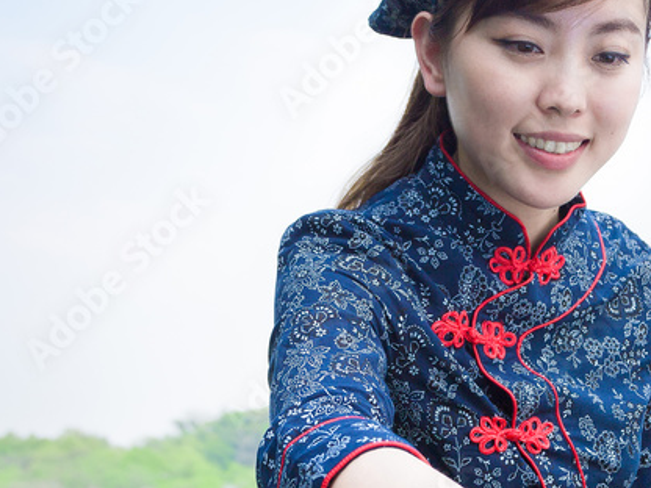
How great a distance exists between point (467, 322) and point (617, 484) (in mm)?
242

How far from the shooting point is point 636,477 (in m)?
1.18

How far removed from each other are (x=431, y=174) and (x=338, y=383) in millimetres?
442

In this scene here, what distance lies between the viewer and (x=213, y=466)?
11.5 metres

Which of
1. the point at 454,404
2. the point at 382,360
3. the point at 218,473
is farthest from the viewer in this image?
the point at 218,473

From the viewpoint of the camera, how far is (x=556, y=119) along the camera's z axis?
1022 millimetres

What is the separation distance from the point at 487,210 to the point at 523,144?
0.10 metres

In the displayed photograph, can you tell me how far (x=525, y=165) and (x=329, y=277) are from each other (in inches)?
9.0

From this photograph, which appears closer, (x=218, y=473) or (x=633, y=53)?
(x=633, y=53)

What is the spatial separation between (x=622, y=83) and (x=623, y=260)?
29 centimetres

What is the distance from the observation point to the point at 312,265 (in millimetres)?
996

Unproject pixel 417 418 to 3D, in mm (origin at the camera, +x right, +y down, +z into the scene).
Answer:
(88, 169, 1044)

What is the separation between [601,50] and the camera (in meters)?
1.03

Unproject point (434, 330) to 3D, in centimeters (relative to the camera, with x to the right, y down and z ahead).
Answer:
(11, 8, 105)

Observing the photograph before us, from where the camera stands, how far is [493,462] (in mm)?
1030

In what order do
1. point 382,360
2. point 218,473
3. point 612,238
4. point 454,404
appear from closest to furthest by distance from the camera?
point 382,360 → point 454,404 → point 612,238 → point 218,473

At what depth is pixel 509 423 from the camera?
1.05 metres

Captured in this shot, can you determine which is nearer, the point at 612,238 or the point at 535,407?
the point at 535,407

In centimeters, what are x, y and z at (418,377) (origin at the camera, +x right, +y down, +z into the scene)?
(9, 13, 104)

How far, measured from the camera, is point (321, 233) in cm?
107

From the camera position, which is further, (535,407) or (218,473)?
(218,473)

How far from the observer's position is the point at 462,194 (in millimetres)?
1125

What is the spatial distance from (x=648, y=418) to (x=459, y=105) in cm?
44
